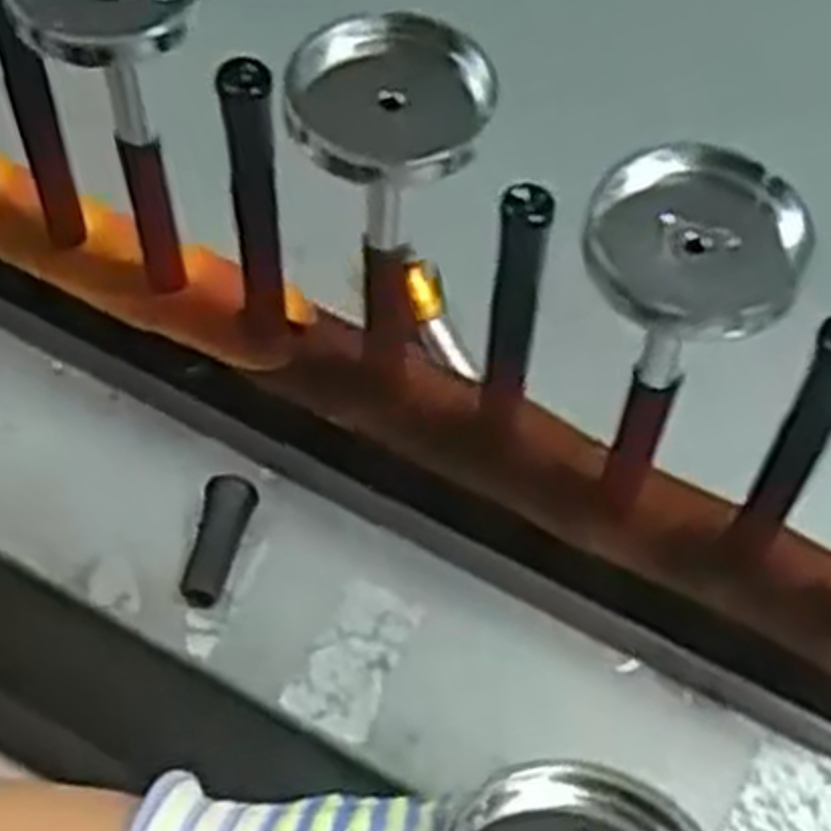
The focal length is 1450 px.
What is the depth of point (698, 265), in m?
0.422
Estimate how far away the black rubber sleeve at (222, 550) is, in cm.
58.2
